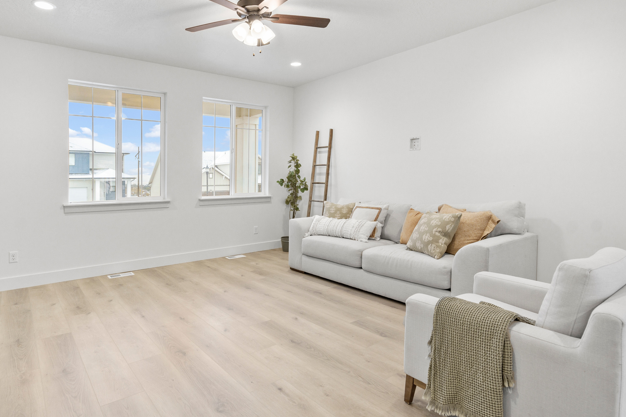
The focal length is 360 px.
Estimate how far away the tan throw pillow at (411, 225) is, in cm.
369.3
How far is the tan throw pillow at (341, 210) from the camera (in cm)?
435.5
